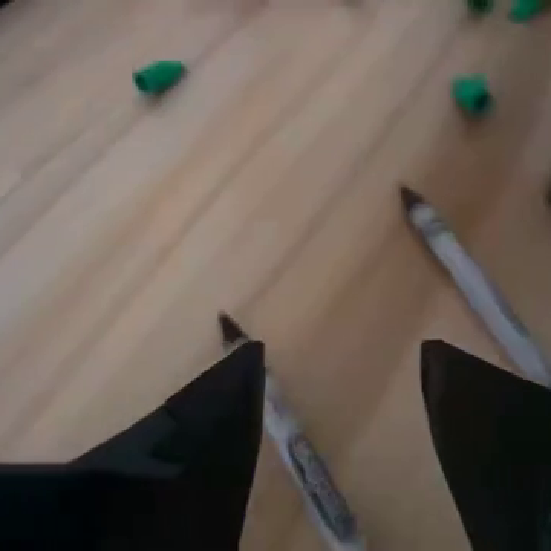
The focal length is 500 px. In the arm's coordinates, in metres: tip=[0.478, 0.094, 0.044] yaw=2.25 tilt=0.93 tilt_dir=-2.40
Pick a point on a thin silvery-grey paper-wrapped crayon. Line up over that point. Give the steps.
Thin silvery-grey paper-wrapped crayon: at (291, 444)
Going straight down, the gripper lands at: (353, 420)
Error right in the picture: about -0.018 m
Error up in the picture: about -0.006 m
Picture right, in the arm's axes = (cos(yaw), sin(yaw)) = (cos(2.25), sin(2.25)) = (-0.628, 0.778)
Picture up, in the arm's axes = (-sin(yaw), cos(yaw)) = (-0.778, -0.628)
Move = error right * picture right + error up * picture up = -0.018 * (-0.628, 0.778) + (-0.006) * (-0.778, -0.628) = (0.016, -0.010) m
New position = tip + move = (0.478, 0.094) + (0.016, -0.010) = (0.494, 0.084) m
Length of the move = sqrt(0.016^2 + (-0.010)^2) = 0.019 m
Lined up before the move (within 0.02 m)? 0.019 < 0.02, so yes
